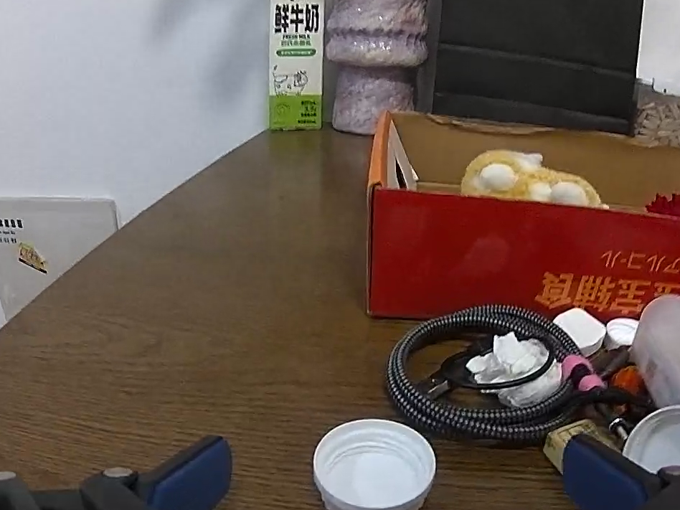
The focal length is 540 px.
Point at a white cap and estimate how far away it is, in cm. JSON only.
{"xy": [374, 483], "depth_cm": 16.9}
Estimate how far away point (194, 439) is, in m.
0.201
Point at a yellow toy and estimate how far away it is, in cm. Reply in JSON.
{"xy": [529, 180], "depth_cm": 35.9}
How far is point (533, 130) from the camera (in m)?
0.444
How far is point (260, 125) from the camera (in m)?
0.795
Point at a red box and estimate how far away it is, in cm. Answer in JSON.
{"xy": [582, 266], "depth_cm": 26.2}
